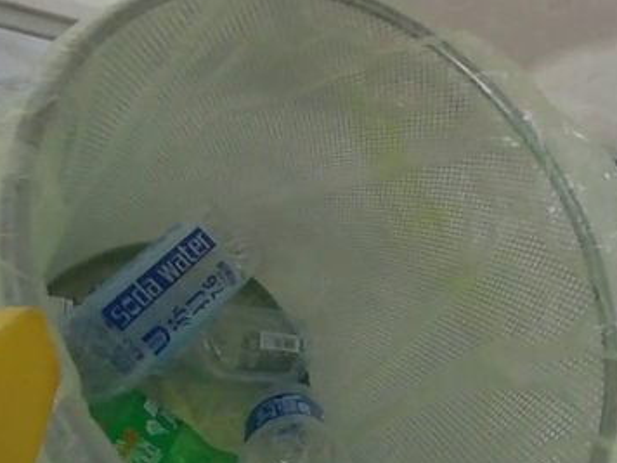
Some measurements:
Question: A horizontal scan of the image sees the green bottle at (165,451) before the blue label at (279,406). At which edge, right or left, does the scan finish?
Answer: right

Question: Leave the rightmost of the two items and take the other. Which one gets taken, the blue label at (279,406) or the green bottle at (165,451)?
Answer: the green bottle

